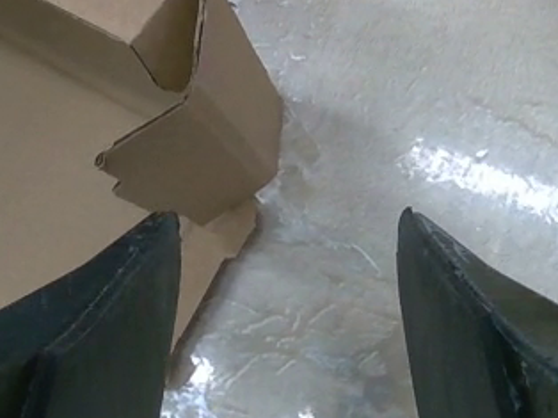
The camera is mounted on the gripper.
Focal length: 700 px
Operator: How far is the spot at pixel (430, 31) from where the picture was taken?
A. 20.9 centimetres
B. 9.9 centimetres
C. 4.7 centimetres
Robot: A
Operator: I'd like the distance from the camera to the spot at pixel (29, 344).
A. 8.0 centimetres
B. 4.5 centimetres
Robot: A
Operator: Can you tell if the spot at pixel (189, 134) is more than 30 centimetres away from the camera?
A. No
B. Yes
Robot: A
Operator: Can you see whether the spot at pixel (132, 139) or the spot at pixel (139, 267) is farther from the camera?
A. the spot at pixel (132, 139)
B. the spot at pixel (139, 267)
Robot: A
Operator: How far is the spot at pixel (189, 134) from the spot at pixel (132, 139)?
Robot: 1.3 centimetres
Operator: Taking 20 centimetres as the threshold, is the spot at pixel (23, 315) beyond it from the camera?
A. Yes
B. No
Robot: B
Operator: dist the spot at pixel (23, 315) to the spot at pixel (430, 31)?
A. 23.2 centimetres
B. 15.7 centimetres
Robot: B
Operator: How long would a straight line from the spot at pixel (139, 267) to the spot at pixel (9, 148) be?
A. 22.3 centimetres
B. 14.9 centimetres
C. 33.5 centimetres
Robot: B
